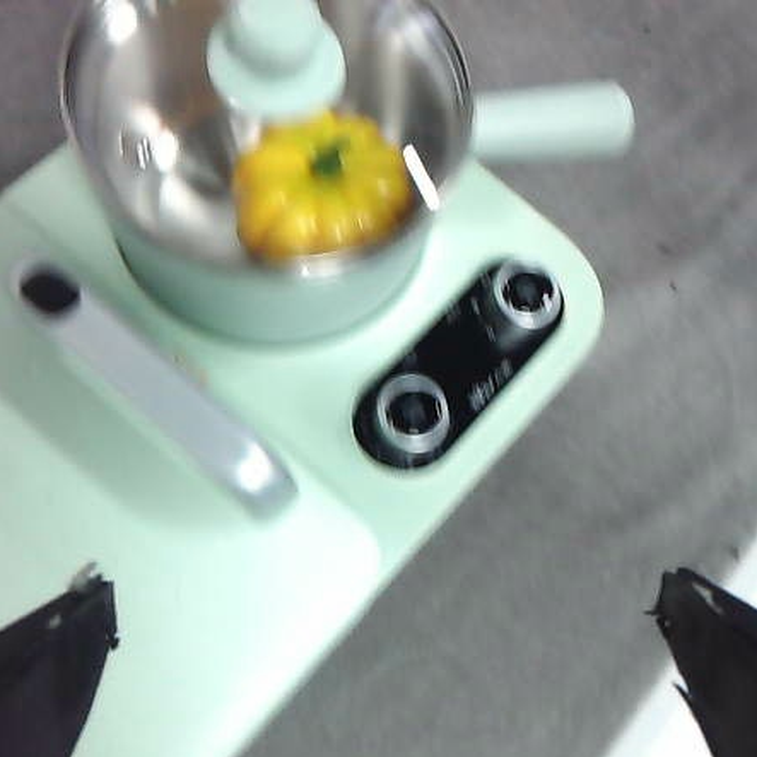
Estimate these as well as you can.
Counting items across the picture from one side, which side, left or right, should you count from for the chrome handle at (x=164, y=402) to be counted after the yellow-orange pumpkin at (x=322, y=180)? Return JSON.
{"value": "right"}

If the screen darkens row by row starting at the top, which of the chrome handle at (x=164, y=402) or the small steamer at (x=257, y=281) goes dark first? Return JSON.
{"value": "the small steamer"}

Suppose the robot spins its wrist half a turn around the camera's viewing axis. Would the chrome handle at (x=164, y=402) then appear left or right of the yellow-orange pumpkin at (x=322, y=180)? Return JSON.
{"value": "right"}

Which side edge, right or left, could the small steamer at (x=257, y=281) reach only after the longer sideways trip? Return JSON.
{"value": "right"}

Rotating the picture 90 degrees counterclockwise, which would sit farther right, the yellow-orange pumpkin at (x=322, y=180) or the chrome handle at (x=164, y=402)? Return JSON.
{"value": "the chrome handle"}

